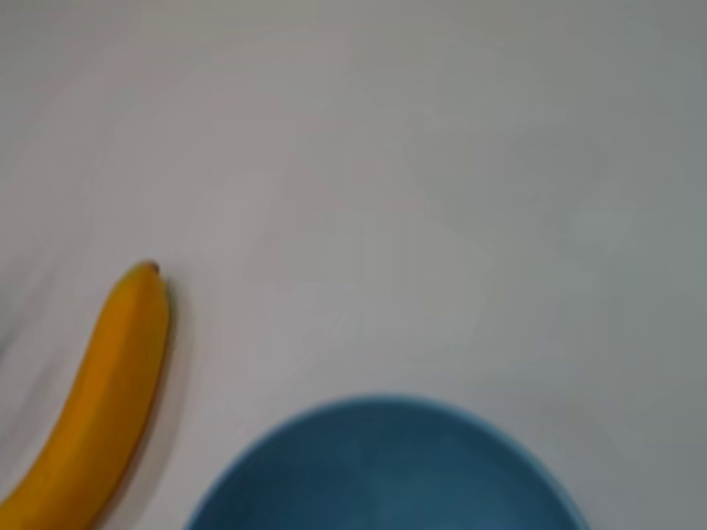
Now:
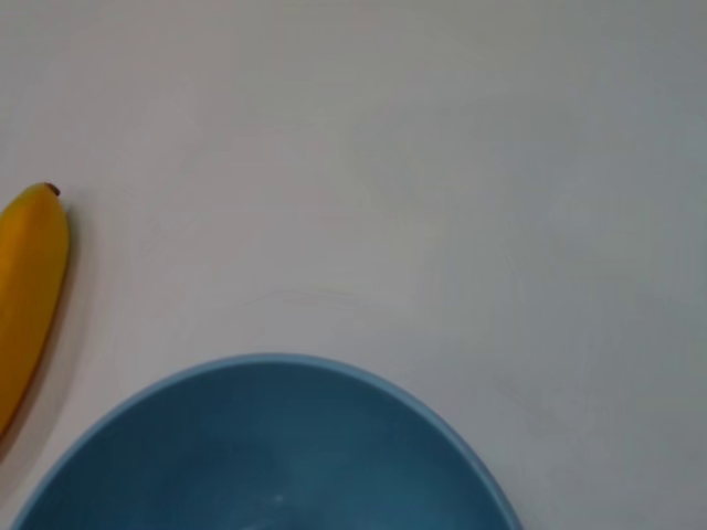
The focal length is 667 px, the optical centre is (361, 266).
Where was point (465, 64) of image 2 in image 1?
[520, 148]
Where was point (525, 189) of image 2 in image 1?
[579, 267]
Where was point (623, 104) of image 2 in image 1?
[669, 187]
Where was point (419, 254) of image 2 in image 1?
[482, 327]
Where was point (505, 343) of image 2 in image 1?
[564, 413]
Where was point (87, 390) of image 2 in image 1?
[190, 447]
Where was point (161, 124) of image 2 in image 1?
[246, 202]
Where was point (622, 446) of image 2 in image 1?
[674, 512]
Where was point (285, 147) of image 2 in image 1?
[357, 225]
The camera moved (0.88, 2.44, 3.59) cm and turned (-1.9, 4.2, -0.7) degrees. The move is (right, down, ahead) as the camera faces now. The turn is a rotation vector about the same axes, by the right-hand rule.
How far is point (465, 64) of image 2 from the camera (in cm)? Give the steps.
Match in image 1: (520, 148)
Lens distortion: small
Corrected for the turn = (520, 148) rotated by (1.9, -4.2, 0.7) degrees = (472, 129)
Shift in y = 129 - 64 = 65 px
Pixels from centre = 129 - 266 = -137 px
Depth = (focal length * move down - pixels from centre * move ahead) / shift = (667 * 2.44 - (-137) * 3.59) / 65 = (1627.48 - (-491.83)) / 65 = 2119.31 / 65 = 32.6 cm
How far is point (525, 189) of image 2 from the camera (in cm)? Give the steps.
Match in image 1: (579, 267)
Lens distortion: small
Corrected for the turn = (579, 267) rotated by (1.9, -4.2, 0.7) degrees = (526, 247)
Shift in y = 247 - 189 = 58 px
Pixels from centre = 247 - 266 = -19 px
Depth = (focal length * move down - pixels from centre * move ahead) / shift = (667 * 2.44 - (-19) * 3.59) / 58 = (1627.48 - (-68.21)) / 58 = 1695.69 / 58 = 29.2 cm
